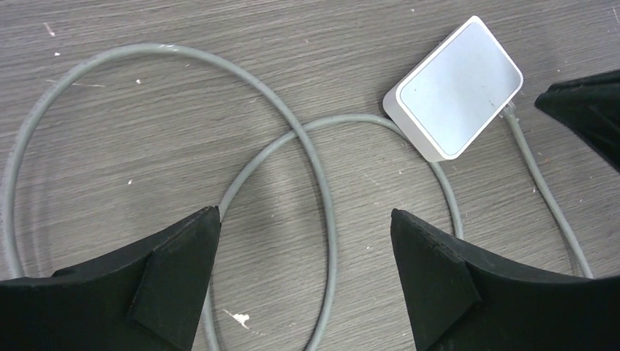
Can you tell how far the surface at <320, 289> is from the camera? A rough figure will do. 10 inches.
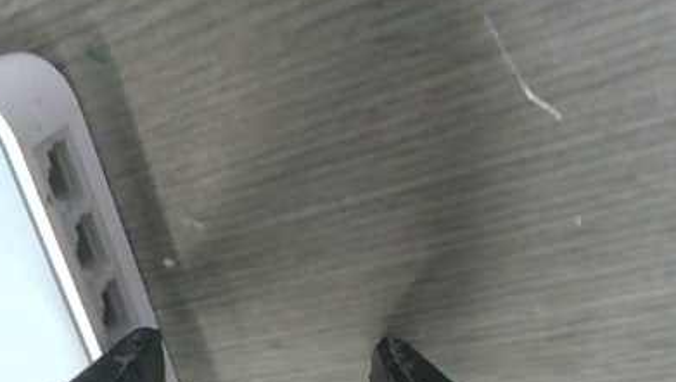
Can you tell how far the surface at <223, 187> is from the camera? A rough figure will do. 6 inches.
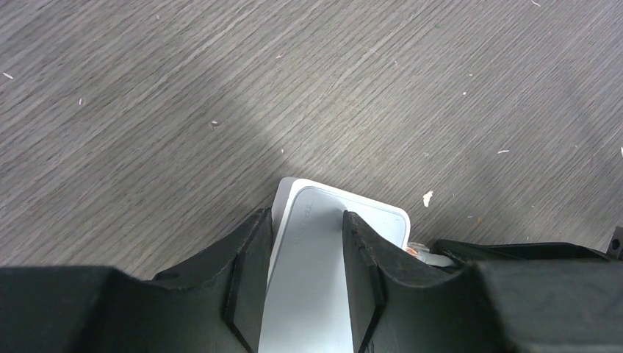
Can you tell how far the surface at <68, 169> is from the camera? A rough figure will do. 5 inches.
